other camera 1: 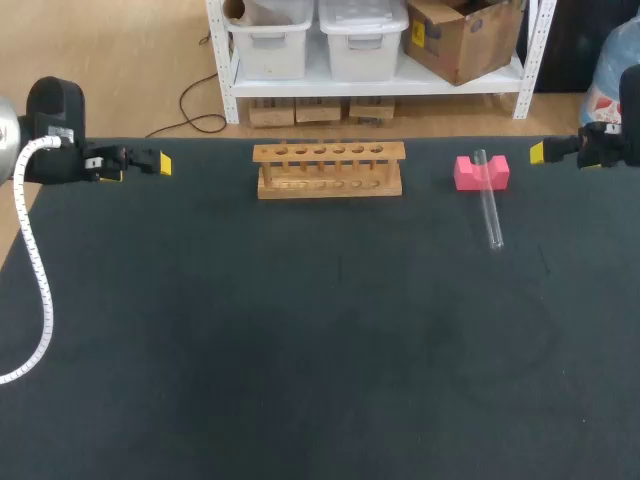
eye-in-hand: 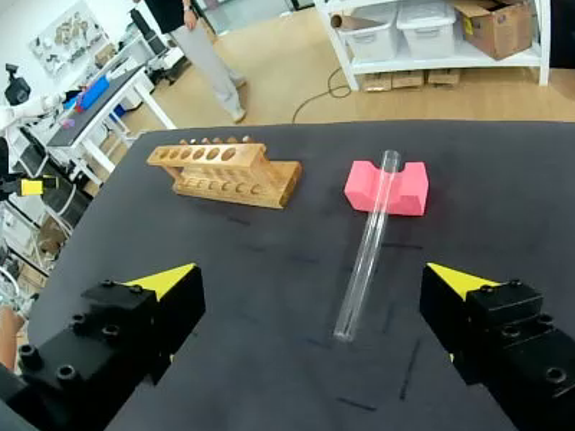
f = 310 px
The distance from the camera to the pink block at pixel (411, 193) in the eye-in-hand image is 0.27 metres.
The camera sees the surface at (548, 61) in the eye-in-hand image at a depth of 0.93 metres.
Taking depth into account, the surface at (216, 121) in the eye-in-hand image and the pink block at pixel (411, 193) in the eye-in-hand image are 2.22 metres apart.
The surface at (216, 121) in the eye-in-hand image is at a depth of 2.26 metres.
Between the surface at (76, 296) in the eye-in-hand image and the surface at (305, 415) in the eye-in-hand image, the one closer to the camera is the surface at (305, 415) in the eye-in-hand image.
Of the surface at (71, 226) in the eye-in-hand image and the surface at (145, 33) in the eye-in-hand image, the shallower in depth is the surface at (71, 226) in the eye-in-hand image.
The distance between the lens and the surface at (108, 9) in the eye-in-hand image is 3.39 metres.
